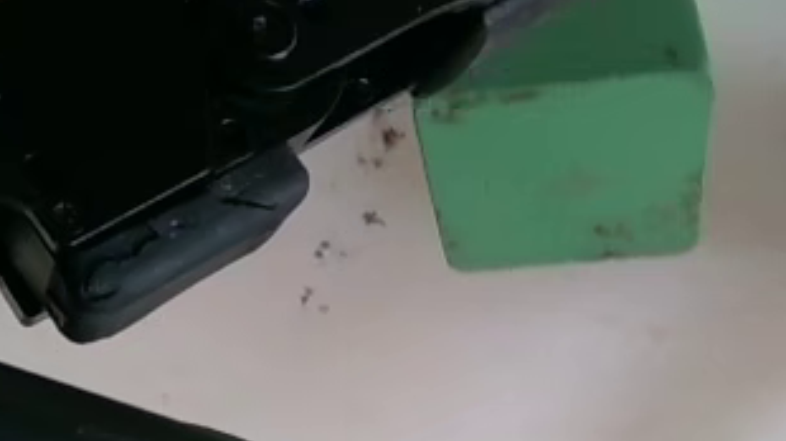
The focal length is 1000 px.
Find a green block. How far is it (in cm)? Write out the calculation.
Position in the image: (564, 150)
Endpoints: (420, 133), (708, 72)
Span in the image = sqrt((708 - 420)^2 + (133 - 72)^2) = 294 px
Actual span: about 4.5 cm
Depth = focal length * actual span / span in the image = 1000 * 4.5 / 294 = 15.3 cm
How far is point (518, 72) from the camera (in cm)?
15.4
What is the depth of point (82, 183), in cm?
8.3
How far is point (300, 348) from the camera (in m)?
0.306
